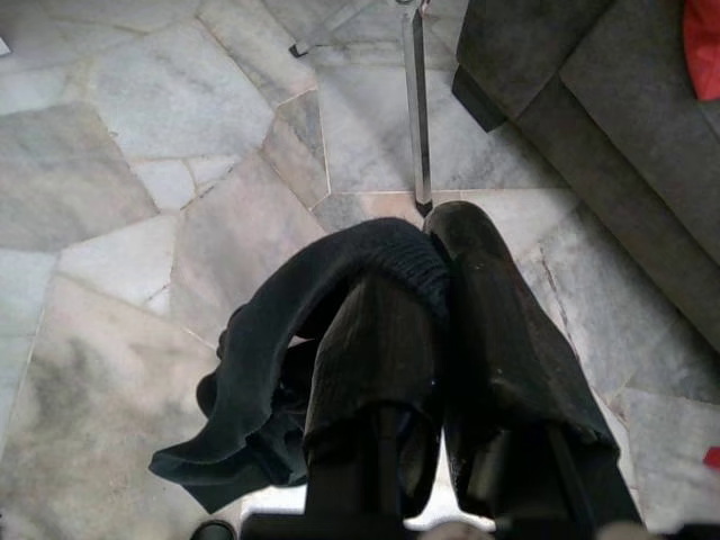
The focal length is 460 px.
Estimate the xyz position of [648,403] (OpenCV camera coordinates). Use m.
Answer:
(0.508, 0.246, 0.801)

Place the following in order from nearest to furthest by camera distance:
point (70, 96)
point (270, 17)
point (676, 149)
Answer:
point (676, 149) < point (70, 96) < point (270, 17)

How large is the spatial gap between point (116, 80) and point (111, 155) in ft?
0.514

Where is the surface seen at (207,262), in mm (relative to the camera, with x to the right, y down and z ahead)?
(-247, -3, 723)

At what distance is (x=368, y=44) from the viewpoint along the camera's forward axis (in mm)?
931

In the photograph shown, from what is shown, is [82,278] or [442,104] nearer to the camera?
[82,278]

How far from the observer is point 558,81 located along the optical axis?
0.695 metres

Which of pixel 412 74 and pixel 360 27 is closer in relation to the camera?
pixel 412 74

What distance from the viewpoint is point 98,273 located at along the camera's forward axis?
0.688 meters

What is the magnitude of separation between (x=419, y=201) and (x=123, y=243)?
493 mm

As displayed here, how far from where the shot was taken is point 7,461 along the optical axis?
23.18 inches

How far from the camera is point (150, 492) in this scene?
608 mm

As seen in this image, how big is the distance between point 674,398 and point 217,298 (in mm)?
817

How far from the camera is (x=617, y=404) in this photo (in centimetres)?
78.7

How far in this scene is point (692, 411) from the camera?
813mm

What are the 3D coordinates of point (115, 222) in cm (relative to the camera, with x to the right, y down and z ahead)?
(-39.5, -6.8, 71.9)

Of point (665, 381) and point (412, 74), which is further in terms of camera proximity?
point (665, 381)

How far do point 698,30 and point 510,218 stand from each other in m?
0.410

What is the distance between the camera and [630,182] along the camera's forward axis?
0.694m

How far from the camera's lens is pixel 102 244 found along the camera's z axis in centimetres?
70.4

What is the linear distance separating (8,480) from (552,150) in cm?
94.5

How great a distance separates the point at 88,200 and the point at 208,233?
19.8cm

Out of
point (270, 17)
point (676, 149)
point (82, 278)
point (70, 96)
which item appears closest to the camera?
point (676, 149)
